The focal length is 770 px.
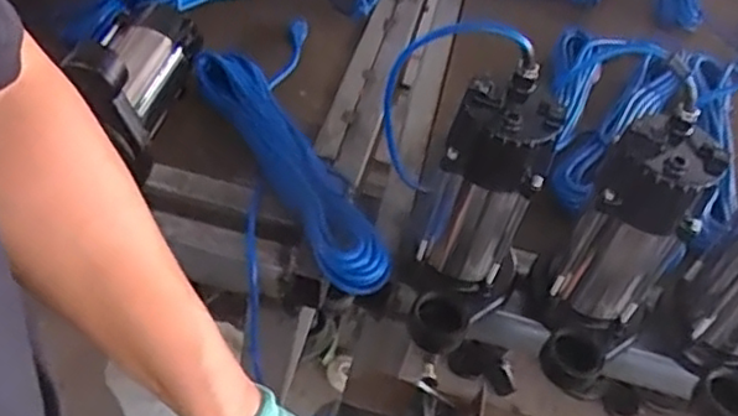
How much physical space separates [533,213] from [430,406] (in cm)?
26.6

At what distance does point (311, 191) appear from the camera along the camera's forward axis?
0.810 meters

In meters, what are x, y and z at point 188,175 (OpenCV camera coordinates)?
(-0.193, -0.035, 0.828)

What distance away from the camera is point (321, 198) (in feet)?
2.635

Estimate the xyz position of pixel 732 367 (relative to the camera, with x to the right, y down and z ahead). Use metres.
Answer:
(0.352, 0.154, 0.747)

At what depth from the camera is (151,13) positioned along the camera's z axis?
0.903 metres

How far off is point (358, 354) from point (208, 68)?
0.916m

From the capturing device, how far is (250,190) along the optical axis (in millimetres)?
817

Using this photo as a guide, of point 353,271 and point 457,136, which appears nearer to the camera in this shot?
point 457,136

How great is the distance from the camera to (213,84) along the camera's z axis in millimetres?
880

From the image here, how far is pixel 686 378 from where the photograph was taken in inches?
30.83

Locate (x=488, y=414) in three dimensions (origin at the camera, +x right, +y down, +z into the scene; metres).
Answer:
(0.108, 0.187, 0.699)

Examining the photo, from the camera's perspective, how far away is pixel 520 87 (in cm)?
65.9

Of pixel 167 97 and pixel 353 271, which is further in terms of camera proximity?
pixel 167 97

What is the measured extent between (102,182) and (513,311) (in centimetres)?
47.3

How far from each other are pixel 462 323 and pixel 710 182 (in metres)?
0.251

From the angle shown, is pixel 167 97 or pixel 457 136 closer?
pixel 457 136

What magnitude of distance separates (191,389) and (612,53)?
80.1cm

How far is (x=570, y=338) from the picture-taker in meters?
0.743

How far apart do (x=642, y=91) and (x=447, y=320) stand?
0.482 metres

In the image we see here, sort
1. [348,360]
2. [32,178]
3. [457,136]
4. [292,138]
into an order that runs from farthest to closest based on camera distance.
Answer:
[348,360], [292,138], [457,136], [32,178]

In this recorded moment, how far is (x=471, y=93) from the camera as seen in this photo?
2.090ft

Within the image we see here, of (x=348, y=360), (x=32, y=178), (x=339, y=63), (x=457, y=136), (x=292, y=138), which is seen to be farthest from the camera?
(x=348, y=360)
